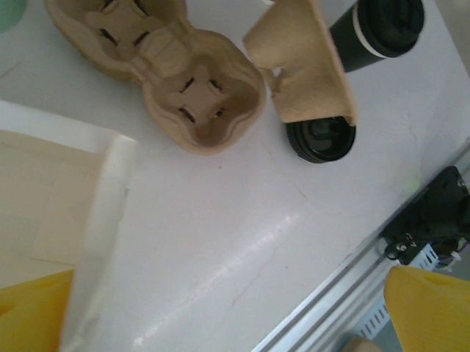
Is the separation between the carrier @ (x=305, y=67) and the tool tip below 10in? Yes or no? Yes.
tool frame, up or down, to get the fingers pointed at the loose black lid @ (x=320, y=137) Down.
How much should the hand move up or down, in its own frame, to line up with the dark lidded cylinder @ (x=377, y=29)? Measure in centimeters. Up: 8.1cm.
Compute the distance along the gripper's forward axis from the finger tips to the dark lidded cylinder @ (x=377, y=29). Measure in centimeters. About 28.2cm.
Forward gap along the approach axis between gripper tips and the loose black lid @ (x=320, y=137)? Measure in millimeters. About 297mm.
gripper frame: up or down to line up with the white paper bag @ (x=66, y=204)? Down.
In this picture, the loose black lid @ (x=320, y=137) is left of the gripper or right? Right.
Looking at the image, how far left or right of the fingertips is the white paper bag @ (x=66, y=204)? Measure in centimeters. Left: 17.9cm.
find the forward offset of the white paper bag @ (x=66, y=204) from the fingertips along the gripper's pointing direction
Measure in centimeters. About 18.5cm.
